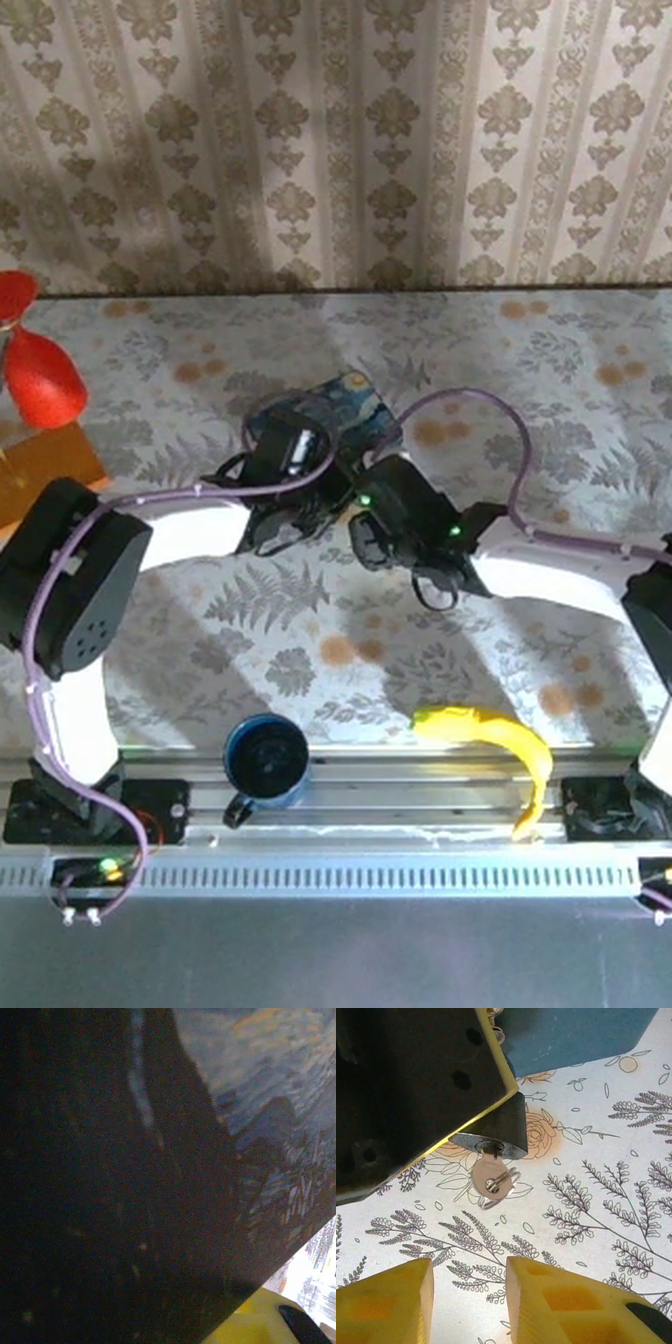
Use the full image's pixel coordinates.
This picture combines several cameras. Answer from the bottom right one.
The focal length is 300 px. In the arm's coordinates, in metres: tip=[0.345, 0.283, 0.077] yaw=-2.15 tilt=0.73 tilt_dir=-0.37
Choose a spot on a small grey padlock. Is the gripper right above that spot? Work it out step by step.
Small grey padlock: pixel (496, 1133)
Going straight down, the gripper lands at: (491, 1261)
Offset right in the picture ≈ 0.010 m
Offset up in the picture ≈ 0.046 m
Picture right, in the arm's axes = (cos(yaw), sin(yaw)) = (cos(-2.15), sin(-2.15)) = (-0.547, -0.837)
Picture up, in the arm's axes = (-sin(yaw), cos(yaw)) = (0.837, -0.547)
Move = offset right × picture right + offset up × picture up = 0.010 × (-0.547, -0.837) + 0.046 × (0.837, -0.547) = (0.033, -0.034) m
New position = tip + move = (0.345, 0.283) + (0.033, -0.034) = (0.378, 0.249) m
Distance to move = √(0.033² + (-0.034)²) = 0.047 m
Lined up (within 0.02 m)? 0.047 ≥ 0.02, so no
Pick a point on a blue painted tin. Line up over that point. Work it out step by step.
Blue painted tin: pixel (580, 1018)
Going straight down, the gripper lands at: (491, 1261)
Offset right in the picture ≈ 0.046 m
Offset up in the picture ≈ 0.096 m
Picture right, in the arm's axes = (cos(yaw), sin(yaw)) = (cos(-2.15), sin(-2.15)) = (-0.547, -0.837)
Picture up, in the arm's axes = (-sin(yaw), cos(yaw)) = (0.837, -0.547)
Move = offset right × picture right + offset up × picture up = 0.046 × (-0.547, -0.837) + 0.096 × (0.837, -0.547) = (0.055, -0.091) m
New position = tip + move = (0.345, 0.283) + (0.055, -0.091) = (0.400, 0.192) m
Distance to move = √(0.055² + (-0.091)²) = 0.106 m
Lined up before moving (within 0.02 m)? 0.106 ≥ 0.02, so no
